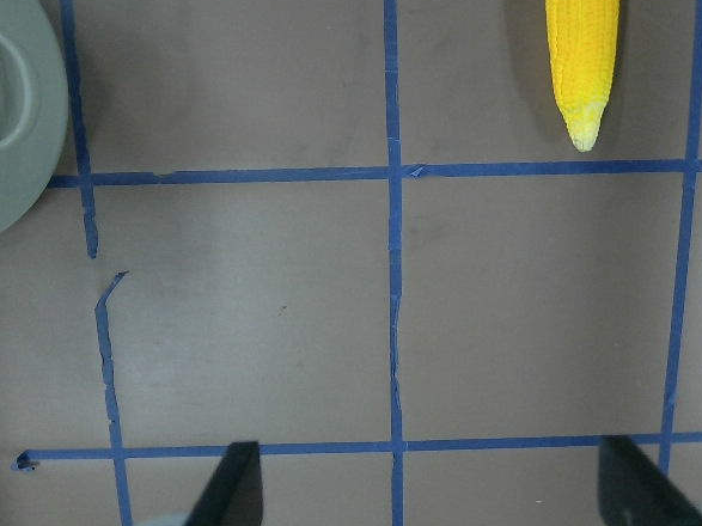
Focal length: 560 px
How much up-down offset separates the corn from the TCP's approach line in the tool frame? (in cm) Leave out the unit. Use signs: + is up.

+17.4

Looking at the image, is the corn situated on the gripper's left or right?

right

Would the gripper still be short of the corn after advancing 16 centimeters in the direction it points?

yes

